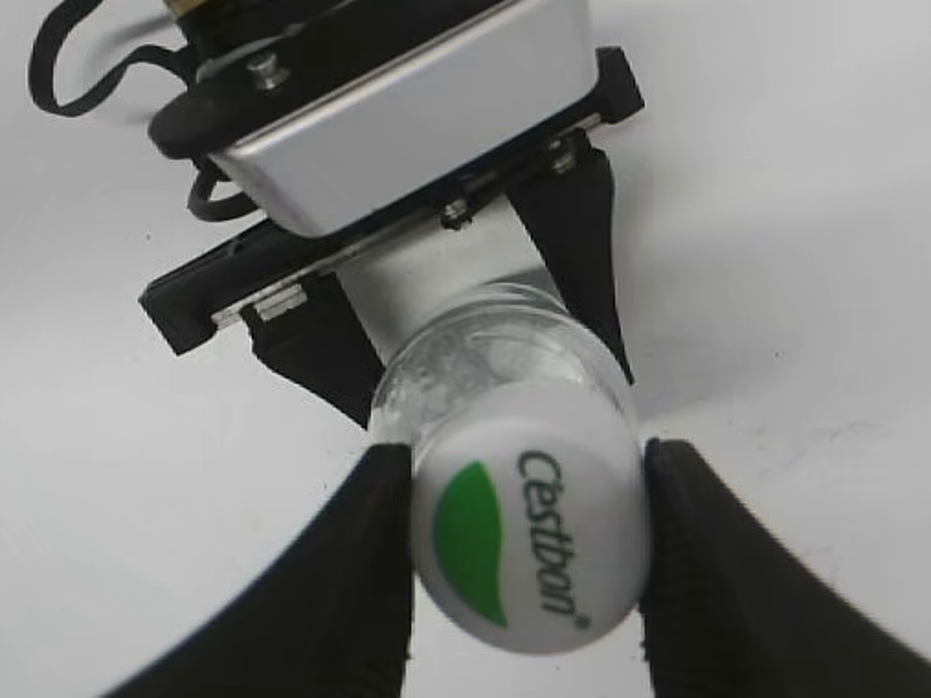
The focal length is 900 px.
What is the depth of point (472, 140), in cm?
16.5
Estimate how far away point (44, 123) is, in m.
0.29
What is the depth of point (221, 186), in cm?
29.3
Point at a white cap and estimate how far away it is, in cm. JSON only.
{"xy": [529, 537], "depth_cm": 10.5}
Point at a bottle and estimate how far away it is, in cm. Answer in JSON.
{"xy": [509, 403], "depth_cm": 10.8}
